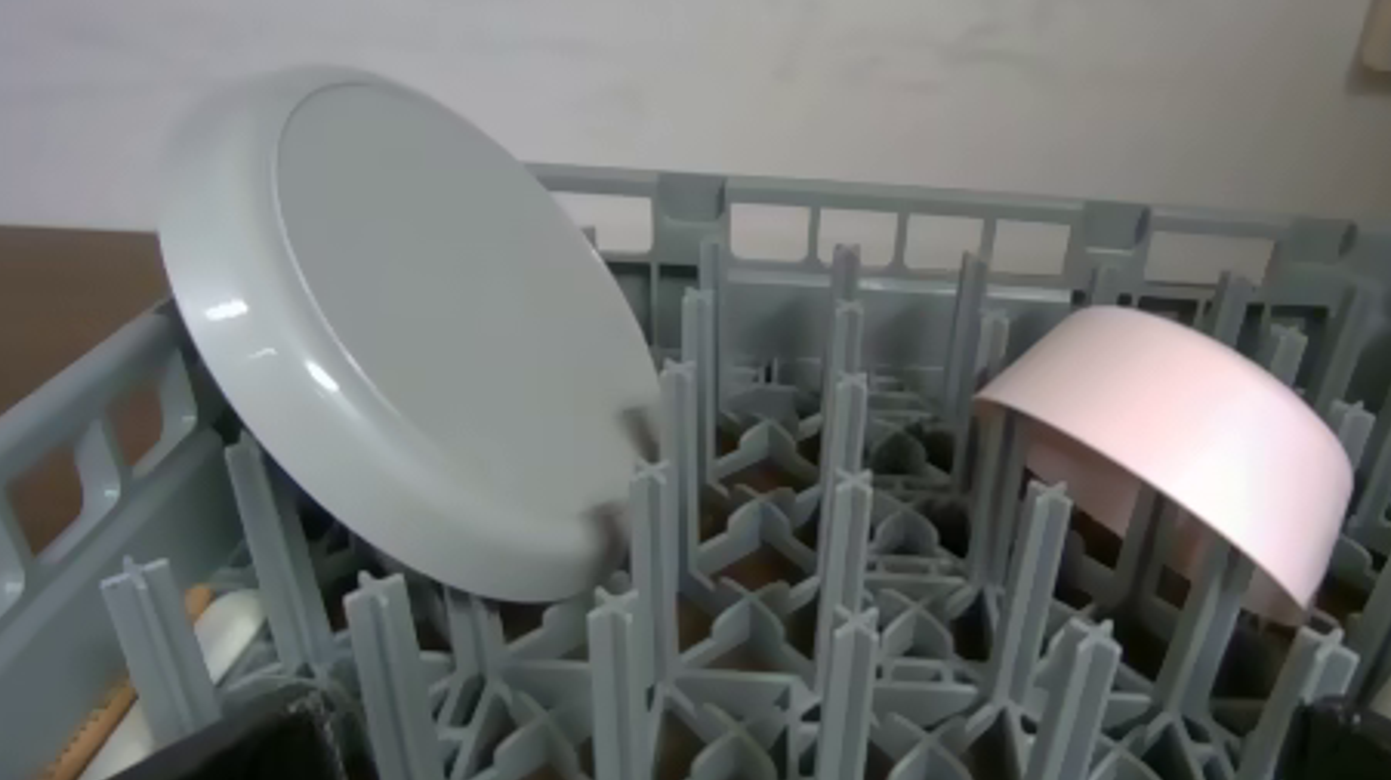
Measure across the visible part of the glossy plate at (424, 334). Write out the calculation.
Actual span ~ 15.3 cm
Edges: (195, 109), (603, 517)
Apparent span = sqrt((603 - 195)**2 + (517 - 109)**2) = 577 px
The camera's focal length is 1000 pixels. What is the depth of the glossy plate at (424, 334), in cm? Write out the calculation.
Distance from the camera = focal length * actual span / apparent span = 1000 * 15.3 / 577 = 26.5 cm
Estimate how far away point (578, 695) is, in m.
0.30
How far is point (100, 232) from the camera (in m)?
0.60
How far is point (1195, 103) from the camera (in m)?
0.55
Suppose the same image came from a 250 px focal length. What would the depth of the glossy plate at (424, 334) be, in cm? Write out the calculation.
Distance from the camera = focal length * actual span / apparent span = 250 * 15.3 / 577 = 6.6 cm
